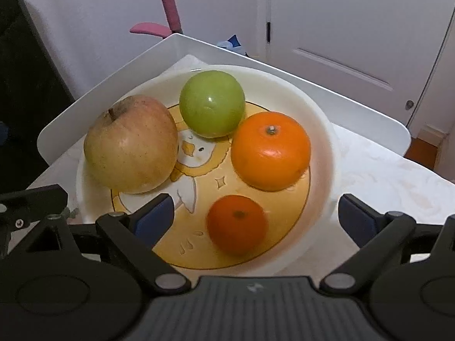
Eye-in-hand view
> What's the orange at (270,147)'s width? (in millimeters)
55mm
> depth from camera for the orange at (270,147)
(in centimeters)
18.9cm
